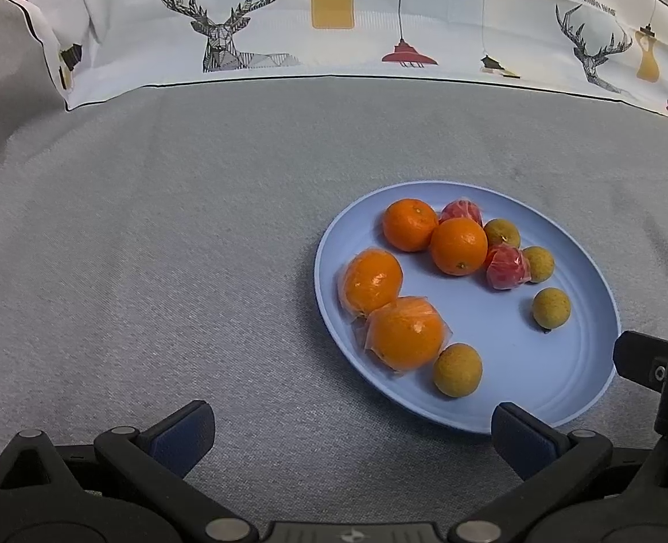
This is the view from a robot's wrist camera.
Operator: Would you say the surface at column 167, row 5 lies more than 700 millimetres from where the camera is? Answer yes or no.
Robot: No.
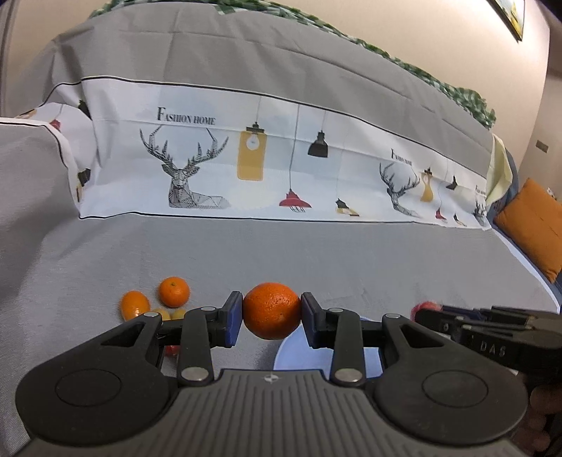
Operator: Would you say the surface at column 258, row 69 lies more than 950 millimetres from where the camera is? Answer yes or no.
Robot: No.
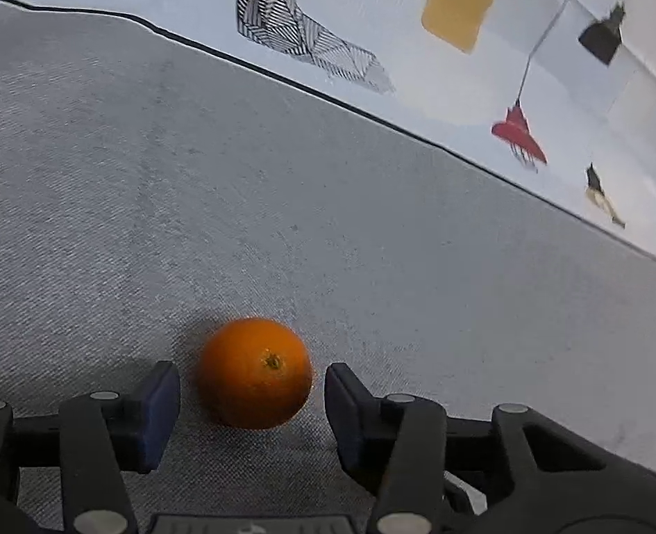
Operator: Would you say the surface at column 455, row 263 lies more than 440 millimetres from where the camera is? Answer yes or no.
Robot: No.
